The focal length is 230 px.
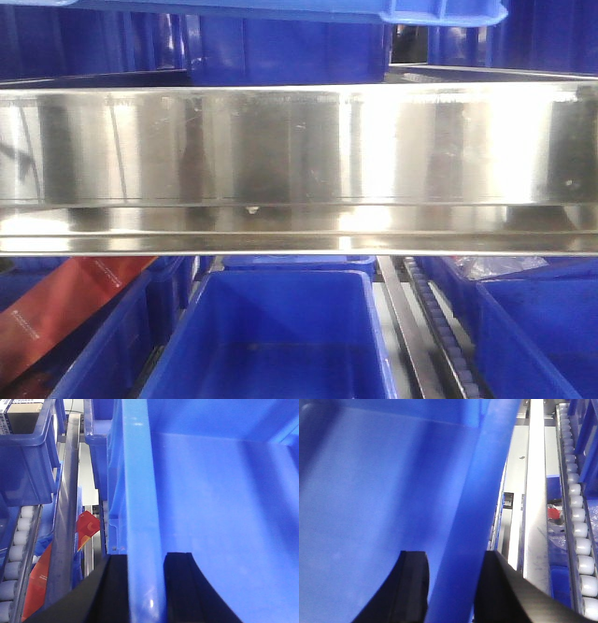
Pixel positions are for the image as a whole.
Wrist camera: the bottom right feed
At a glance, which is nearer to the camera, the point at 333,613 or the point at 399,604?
the point at 399,604

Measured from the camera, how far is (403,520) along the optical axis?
26.7cm

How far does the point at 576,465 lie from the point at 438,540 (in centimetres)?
44.7

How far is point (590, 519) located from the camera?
0.437 m

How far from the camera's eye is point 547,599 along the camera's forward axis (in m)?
0.072

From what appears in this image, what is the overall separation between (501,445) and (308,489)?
10.16 inches

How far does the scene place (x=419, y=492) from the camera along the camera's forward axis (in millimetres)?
279

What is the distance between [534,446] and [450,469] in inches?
12.83

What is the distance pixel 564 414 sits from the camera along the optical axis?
2.380ft

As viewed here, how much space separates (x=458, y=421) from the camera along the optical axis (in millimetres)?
305

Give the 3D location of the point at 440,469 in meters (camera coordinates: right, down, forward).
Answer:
(-0.009, -0.043, 0.289)

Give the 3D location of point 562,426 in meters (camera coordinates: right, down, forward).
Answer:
(0.344, -0.235, 0.702)

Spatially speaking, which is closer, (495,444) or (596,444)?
(495,444)

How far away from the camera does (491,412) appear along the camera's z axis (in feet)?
0.478

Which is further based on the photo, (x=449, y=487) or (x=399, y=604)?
(x=449, y=487)

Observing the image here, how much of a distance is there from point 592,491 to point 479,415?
31.8cm

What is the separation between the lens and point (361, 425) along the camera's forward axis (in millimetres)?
318
